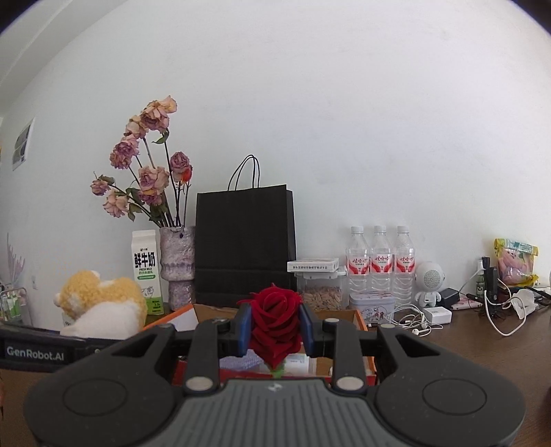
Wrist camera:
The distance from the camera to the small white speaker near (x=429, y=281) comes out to 572mm.
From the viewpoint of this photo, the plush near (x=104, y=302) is 186mm away.
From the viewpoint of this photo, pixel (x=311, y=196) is 693mm away.
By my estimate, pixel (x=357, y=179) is 663mm from the camera.
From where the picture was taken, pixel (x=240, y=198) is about 629mm away.
